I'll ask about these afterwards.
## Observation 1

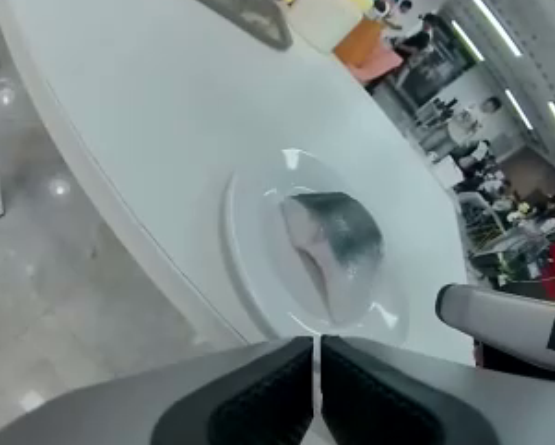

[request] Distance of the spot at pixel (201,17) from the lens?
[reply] 9.2in
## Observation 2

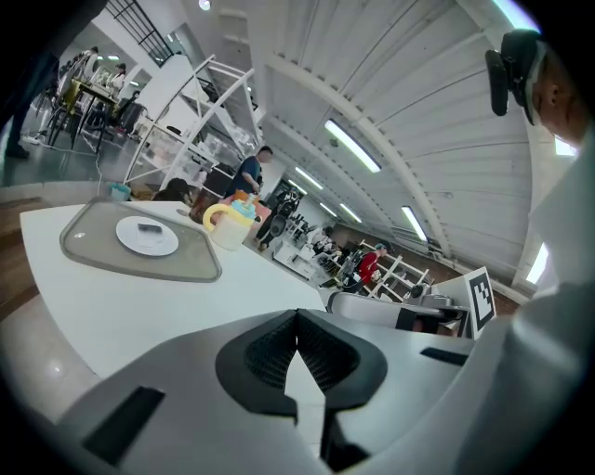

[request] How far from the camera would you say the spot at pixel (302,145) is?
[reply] 119.0in
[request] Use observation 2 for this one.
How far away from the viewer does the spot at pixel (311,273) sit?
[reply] 114.0in
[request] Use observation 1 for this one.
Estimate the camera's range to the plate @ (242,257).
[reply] 5.3in
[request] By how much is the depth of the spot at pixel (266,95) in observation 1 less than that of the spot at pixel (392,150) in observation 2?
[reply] 56.4in
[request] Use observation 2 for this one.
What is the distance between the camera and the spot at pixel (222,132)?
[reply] 59.5in
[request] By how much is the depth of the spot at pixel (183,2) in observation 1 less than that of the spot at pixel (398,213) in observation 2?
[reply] 114.8in
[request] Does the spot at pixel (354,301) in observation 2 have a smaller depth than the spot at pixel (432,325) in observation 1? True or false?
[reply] true
